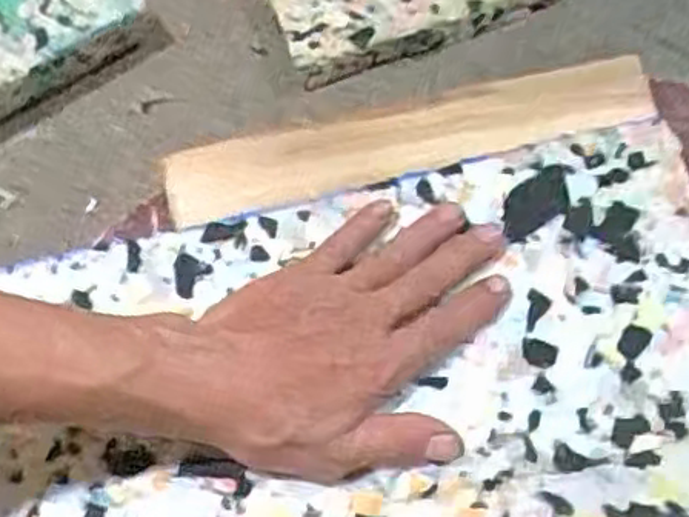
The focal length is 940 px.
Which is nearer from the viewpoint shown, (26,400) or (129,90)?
(26,400)

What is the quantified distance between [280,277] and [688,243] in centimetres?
21.0

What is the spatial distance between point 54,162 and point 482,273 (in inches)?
11.98

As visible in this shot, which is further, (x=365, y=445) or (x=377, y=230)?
(x=377, y=230)

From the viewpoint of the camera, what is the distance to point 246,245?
48.2 centimetres

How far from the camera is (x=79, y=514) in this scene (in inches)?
16.74

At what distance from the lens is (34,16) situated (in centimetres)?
62.2

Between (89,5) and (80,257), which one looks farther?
(89,5)

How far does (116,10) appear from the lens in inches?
24.85

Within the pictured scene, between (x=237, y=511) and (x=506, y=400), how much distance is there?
0.137 meters

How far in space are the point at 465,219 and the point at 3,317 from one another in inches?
9.29

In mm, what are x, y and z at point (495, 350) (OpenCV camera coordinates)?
(74, 45, 460)

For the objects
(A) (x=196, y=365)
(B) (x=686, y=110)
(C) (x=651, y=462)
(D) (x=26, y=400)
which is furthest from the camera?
(B) (x=686, y=110)

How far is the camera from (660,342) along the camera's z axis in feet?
1.517

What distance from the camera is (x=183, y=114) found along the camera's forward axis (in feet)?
2.129

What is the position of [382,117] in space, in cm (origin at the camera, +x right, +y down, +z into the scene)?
(2.1, -7.7, 51.7)

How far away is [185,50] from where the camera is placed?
682mm

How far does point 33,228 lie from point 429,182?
270 millimetres

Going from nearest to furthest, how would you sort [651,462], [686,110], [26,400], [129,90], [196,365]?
[26,400] → [196,365] → [651,462] → [686,110] → [129,90]

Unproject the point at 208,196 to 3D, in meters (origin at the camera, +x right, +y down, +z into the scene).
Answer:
(-0.073, -0.034, 0.505)

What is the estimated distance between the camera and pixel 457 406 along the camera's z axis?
0.447 metres

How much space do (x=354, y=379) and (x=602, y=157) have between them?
0.191 m

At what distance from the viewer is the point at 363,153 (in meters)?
0.509
